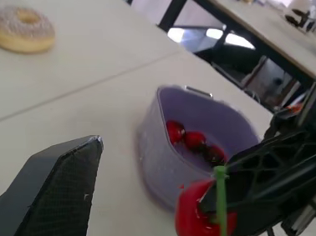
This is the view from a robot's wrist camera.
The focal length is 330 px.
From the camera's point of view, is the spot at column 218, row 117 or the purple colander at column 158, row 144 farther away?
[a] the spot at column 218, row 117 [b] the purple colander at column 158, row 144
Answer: [a] the spot at column 218, row 117
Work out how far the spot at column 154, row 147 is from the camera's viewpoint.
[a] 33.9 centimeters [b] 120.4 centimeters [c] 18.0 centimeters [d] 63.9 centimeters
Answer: [a] 33.9 centimeters
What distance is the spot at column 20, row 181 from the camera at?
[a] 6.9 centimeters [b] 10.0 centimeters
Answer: [a] 6.9 centimeters
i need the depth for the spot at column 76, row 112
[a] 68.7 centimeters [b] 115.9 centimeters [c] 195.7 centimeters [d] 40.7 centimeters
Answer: [d] 40.7 centimeters
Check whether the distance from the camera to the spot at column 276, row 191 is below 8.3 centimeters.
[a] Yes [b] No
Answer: [b] No
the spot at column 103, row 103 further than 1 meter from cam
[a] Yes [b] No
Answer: [b] No
